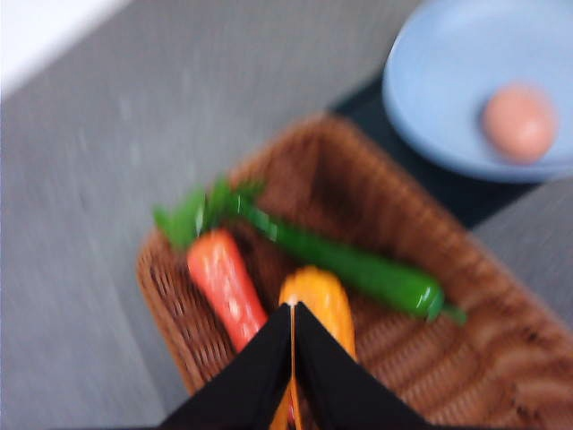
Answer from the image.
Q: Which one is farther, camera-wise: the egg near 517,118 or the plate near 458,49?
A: The plate.
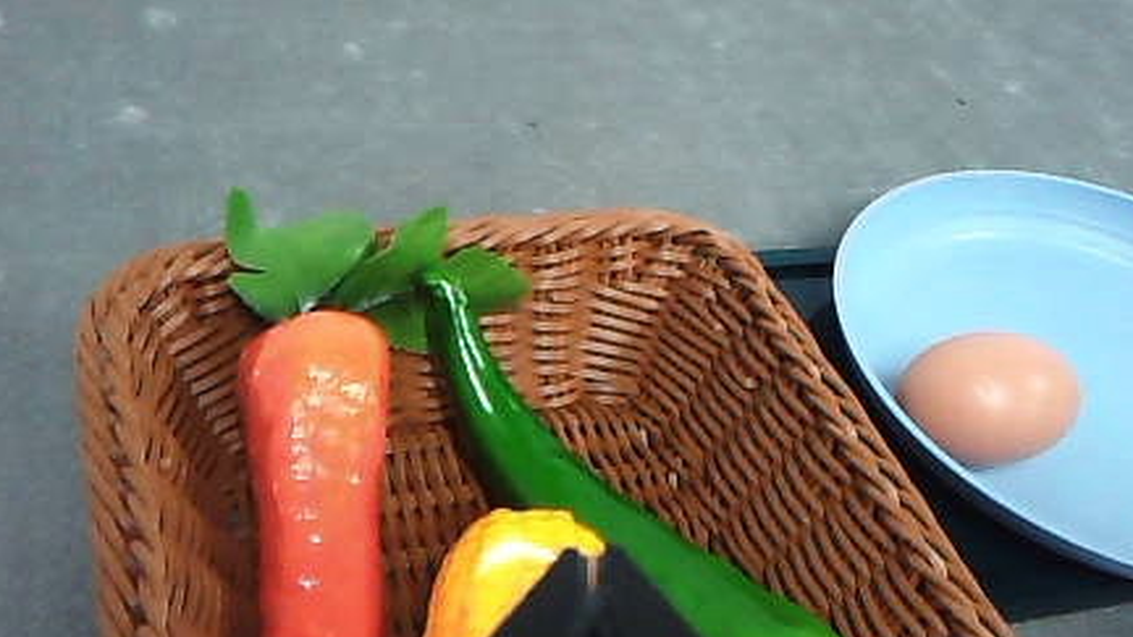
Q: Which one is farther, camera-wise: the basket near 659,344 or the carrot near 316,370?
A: The basket.
